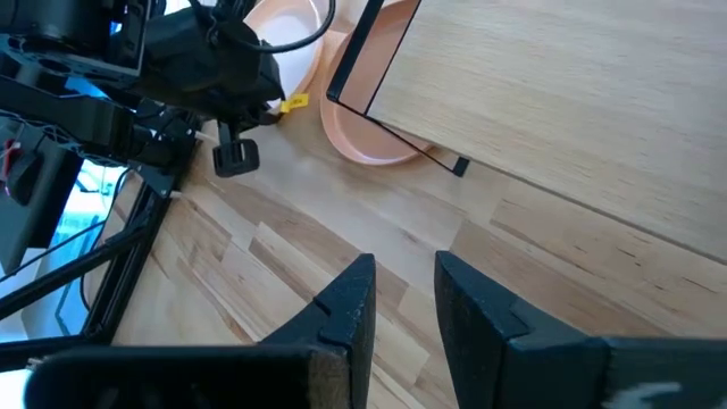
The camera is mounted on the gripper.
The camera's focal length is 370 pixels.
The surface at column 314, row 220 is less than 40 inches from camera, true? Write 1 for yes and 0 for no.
1
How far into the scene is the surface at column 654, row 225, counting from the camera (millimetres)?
151 millimetres
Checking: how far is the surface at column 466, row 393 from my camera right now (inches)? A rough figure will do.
3 inches
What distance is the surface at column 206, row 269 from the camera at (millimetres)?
540 millimetres
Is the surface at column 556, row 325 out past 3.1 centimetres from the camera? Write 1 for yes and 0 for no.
1
